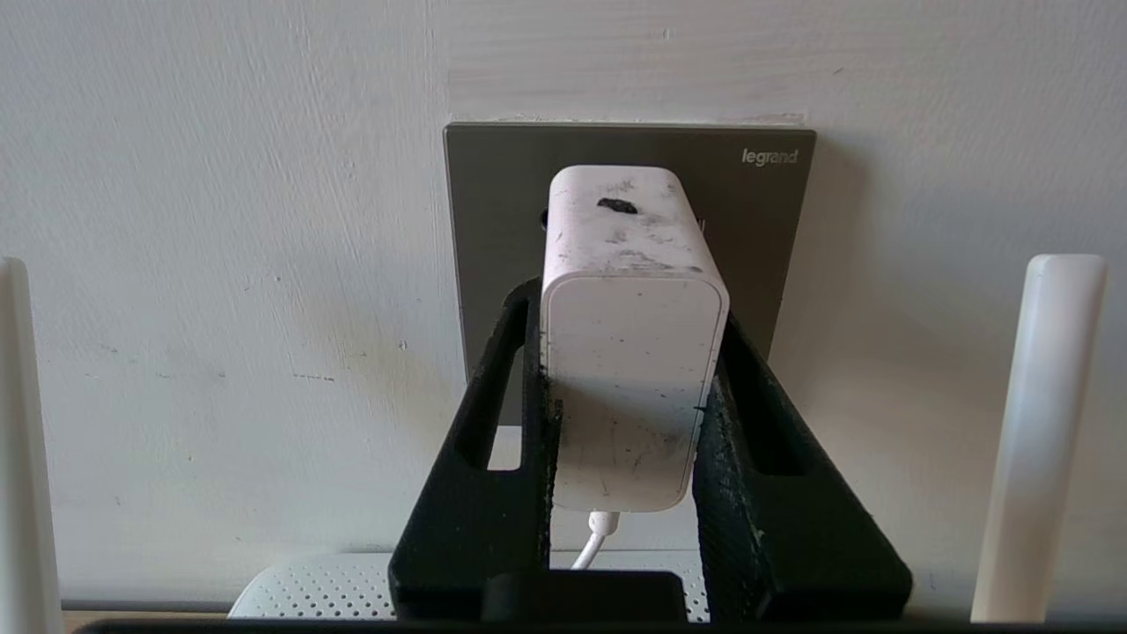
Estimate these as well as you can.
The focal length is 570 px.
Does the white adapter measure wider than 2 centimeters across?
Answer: Yes.
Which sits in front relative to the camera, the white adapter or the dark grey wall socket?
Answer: The white adapter.
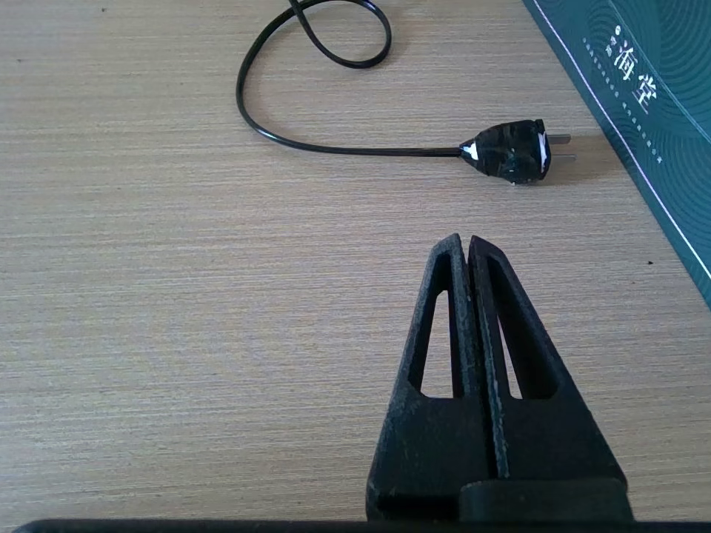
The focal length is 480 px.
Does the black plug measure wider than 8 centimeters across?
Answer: No.
